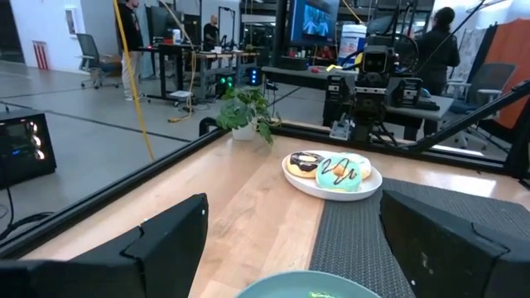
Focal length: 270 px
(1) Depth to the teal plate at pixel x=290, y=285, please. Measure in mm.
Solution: That's 286 mm.
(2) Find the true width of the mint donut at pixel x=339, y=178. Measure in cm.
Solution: Probably around 7.8 cm.
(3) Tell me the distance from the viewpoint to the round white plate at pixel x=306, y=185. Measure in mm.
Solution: That's 471 mm.
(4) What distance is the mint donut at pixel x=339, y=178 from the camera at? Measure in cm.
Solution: 47.9 cm, roughly.
